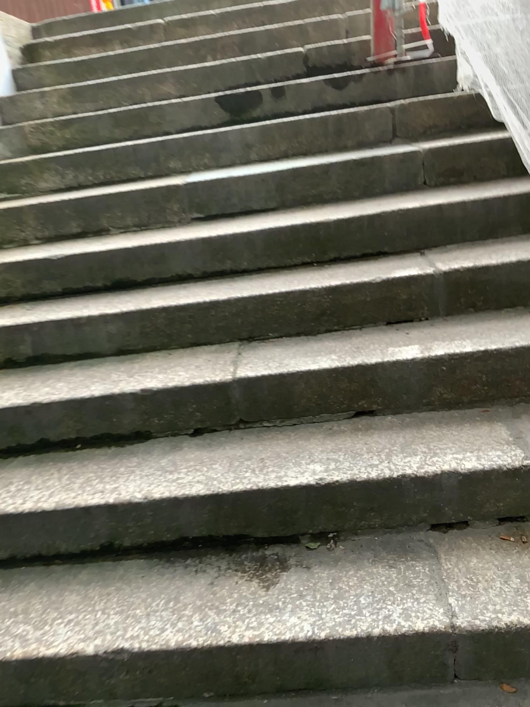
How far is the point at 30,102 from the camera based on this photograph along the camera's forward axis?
359 centimetres

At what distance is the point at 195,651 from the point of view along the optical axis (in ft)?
4.47

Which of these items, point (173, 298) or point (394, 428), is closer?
point (394, 428)

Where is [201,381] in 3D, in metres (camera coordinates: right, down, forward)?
(-0.20, 0.11, 1.88)

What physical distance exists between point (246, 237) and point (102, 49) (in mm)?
2541

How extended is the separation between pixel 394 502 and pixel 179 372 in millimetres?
827

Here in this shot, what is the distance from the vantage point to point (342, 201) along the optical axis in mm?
2521

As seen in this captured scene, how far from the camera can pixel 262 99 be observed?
129 inches

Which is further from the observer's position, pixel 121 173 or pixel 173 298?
pixel 121 173

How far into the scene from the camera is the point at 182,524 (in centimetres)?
162

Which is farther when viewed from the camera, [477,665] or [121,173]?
[121,173]

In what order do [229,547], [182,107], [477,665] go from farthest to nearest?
[182,107] → [229,547] → [477,665]

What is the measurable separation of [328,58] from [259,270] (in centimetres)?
178

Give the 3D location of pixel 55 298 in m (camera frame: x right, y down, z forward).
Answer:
(-0.86, -0.20, 2.43)

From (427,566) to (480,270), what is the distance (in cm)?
103

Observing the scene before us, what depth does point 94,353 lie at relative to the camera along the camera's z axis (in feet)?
7.15

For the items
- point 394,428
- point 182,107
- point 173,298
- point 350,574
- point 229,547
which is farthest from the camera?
point 182,107

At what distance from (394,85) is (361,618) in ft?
8.94

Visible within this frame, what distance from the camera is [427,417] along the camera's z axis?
1794 millimetres

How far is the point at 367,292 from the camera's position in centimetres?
205

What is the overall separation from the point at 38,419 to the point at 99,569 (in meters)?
0.55

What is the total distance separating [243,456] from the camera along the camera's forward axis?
1760mm

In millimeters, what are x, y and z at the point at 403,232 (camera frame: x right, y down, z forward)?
(543, -444, 2293)
